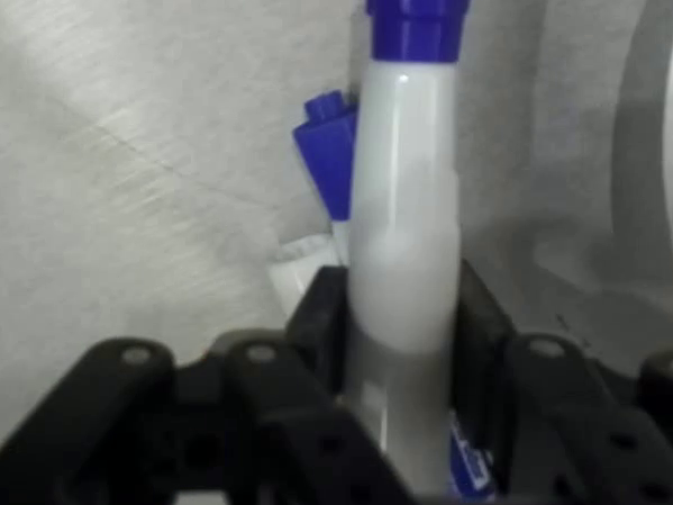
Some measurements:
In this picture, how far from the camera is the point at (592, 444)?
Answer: roughly 10.4 cm
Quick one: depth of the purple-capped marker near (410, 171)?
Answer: roughly 15.1 cm
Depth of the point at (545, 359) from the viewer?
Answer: roughly 13.3 cm
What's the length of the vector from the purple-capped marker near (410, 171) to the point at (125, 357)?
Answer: roughly 6.2 cm
